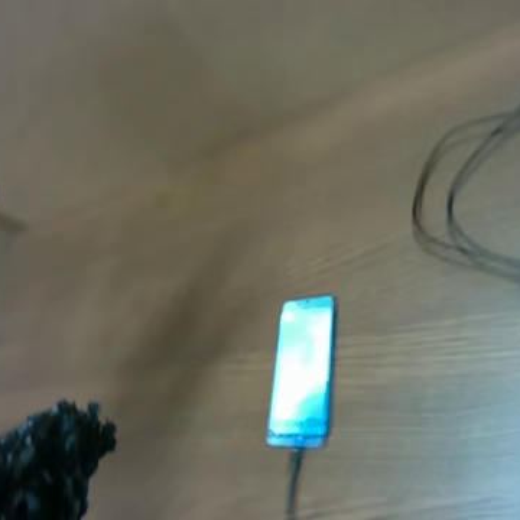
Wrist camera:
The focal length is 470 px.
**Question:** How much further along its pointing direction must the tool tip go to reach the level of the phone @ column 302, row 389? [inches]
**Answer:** 13.6 inches.

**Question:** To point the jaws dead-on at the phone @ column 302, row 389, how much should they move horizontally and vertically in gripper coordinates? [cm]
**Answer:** 2.8 centimetres left, then 28.1 centimetres down.

